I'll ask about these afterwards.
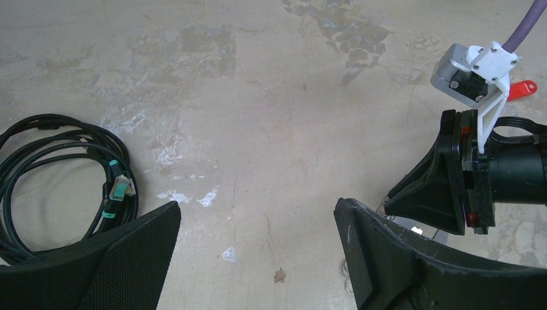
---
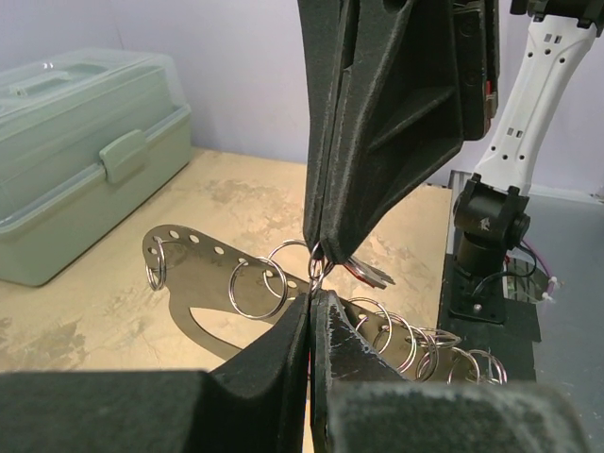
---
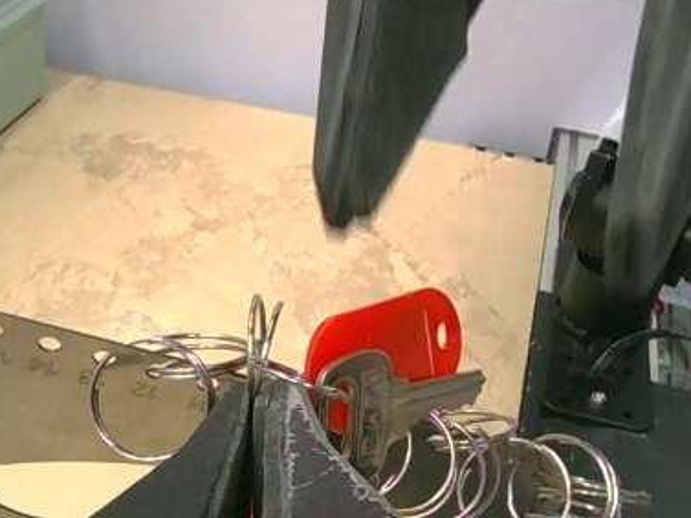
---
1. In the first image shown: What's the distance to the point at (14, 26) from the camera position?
Around 366mm.
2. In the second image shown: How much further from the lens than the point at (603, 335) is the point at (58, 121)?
92mm.
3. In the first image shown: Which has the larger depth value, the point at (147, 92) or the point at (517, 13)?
It would be the point at (517, 13).
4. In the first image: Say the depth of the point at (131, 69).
Its depth is about 364mm.
